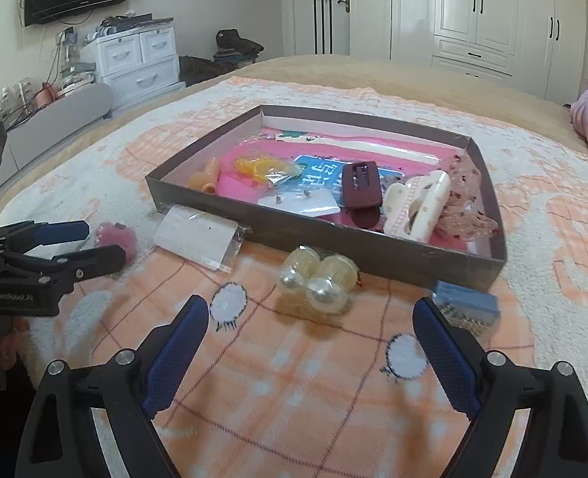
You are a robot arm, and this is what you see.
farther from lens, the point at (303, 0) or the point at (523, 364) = the point at (303, 0)
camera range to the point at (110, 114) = 109.7 cm
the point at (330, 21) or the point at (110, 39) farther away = the point at (330, 21)
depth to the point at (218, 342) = 14.8 cm
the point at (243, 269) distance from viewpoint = 19.2 cm
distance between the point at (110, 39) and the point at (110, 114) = 41.8 cm
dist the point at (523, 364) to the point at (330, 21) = 339.0 cm
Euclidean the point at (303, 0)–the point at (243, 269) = 348.8 cm
